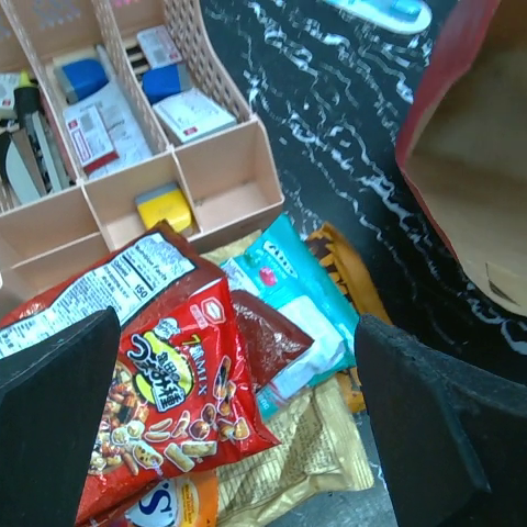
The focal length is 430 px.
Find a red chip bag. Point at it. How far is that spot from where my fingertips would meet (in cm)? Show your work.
Where the fingertips would meet: pixel (233, 321), depth ≈ 14.9 cm
Red chip bag: pixel (182, 412), depth ≈ 25.5 cm
Forward = object depth - fingertip depth = 25.5 - 14.9 = 10.6 cm
Right of the fingertips ≈ -3.2 cm
Down from the fingertips ≈ 6.8 cm
Straight-line distance = sqrt(forward^2 + right^2 + down^2) = sqrt(10.6^2 + (-3.2)^2 + 6.8^2) = 13.0 cm
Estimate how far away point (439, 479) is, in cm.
8.4
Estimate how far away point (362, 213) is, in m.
0.440
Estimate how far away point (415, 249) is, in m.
0.423
